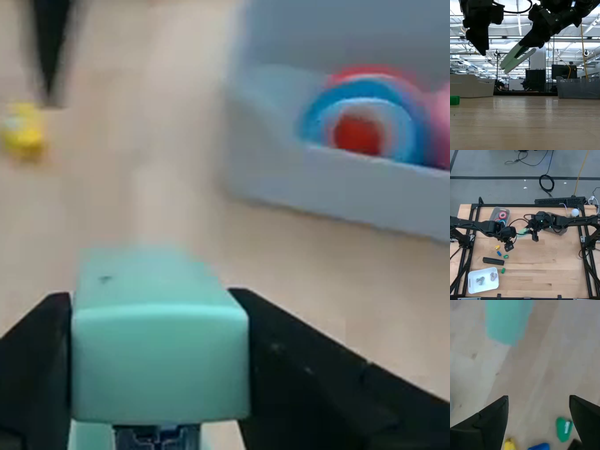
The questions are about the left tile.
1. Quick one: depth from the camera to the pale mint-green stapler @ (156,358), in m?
I'd estimate 0.088 meters.
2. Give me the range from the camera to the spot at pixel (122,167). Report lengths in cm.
It's roughly 35.1 centimeters from the lens.
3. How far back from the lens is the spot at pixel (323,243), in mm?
Looks like 339 millimeters.
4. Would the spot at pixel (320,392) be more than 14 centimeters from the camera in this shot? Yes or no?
no
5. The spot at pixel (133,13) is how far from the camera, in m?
Somewhere near 0.445 meters.
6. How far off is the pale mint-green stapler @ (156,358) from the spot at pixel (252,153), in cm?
I get 23.3 centimeters.
